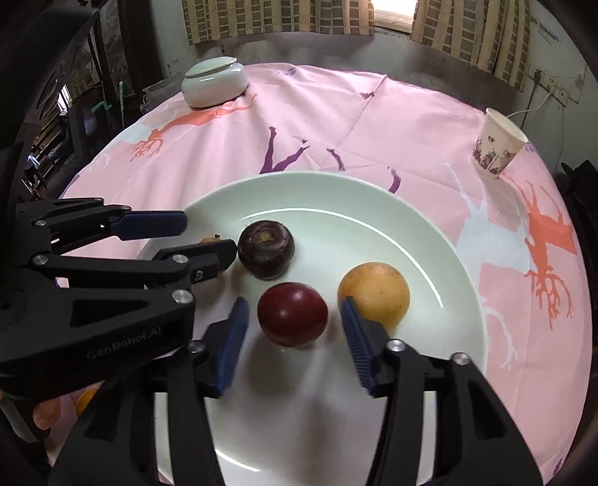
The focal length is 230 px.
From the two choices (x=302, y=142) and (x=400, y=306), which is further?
(x=302, y=142)

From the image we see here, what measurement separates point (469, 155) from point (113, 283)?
395 millimetres

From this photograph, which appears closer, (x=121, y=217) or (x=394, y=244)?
(x=121, y=217)

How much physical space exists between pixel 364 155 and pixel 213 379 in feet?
0.857

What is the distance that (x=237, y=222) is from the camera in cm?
18.2

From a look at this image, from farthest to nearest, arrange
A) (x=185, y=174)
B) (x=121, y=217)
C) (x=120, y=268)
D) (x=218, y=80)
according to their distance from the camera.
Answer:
(x=218, y=80) → (x=185, y=174) → (x=121, y=217) → (x=120, y=268)

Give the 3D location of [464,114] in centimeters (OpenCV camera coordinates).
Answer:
(34.3, -26.4, 31.6)

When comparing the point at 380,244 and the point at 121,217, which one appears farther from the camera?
the point at 380,244

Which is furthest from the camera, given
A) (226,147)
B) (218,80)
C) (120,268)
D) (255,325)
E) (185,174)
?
(218,80)

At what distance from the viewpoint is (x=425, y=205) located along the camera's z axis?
202mm

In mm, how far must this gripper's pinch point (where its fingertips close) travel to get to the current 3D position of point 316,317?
17

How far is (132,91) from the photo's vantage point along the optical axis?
0.952 meters

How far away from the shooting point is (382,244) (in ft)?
0.548

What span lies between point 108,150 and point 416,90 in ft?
2.154

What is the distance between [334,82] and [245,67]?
31.3 centimetres

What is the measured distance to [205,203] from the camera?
0.174 metres

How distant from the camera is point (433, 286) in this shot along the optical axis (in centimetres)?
14.2

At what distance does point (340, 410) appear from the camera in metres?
0.113

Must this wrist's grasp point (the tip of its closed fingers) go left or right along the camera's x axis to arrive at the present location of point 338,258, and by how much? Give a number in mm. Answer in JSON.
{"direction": "right", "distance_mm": 31}

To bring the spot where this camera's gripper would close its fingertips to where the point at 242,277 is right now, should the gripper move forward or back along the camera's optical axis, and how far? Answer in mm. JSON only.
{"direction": "forward", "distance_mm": 37}

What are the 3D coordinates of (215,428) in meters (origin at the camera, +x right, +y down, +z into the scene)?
(-0.052, 0.120, 0.108)

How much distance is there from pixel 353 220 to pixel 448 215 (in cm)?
11.0

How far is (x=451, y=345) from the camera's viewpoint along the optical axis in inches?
4.59

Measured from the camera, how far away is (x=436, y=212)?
0.644 feet

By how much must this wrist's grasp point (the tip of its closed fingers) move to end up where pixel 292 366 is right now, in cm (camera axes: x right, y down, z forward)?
(-0.4, 4.1, 0.2)

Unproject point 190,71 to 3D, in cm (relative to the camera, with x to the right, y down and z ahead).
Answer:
(-20.7, -33.9, 32.1)

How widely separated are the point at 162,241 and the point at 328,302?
0.134 metres
